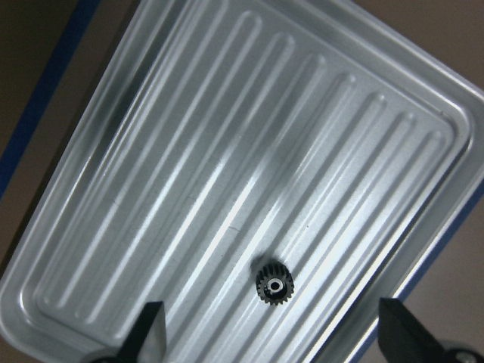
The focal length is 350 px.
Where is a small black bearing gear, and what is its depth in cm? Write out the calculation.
Location: (274, 283)
Edges: (264, 265), (283, 302)
Size in the image = √((283 − 264)² + (302 − 265)²) = 42 px
True size ≈ 2.3 cm
Distance from the camera = focal length × true size / size in the image = 350 × 2.3 / 42 = 19.2 cm
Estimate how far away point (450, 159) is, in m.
0.200
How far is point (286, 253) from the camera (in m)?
0.209
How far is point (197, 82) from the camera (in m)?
0.190
